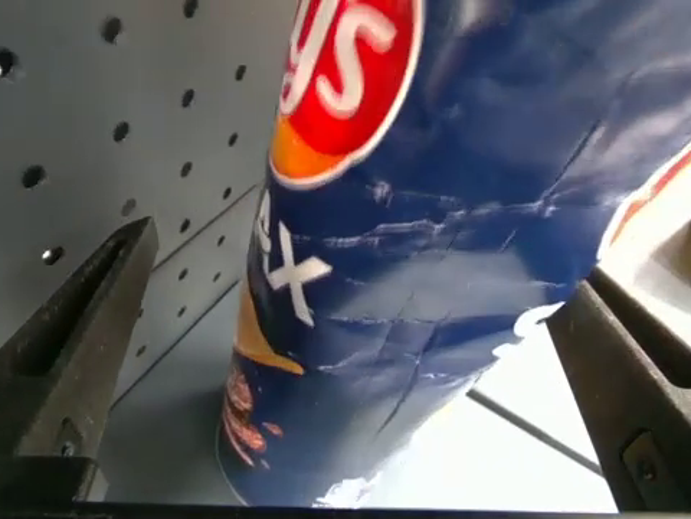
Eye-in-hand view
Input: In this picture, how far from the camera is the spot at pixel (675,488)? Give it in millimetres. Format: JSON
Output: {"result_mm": 77}
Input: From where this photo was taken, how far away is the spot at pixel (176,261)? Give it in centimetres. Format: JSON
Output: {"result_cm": 16.5}
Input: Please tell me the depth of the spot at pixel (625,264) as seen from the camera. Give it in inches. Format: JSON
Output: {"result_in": 12.0}
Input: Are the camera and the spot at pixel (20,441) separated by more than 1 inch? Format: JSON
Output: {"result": true}
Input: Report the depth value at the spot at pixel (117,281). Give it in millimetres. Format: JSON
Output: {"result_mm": 93}
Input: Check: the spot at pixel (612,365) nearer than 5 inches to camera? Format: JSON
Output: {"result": true}
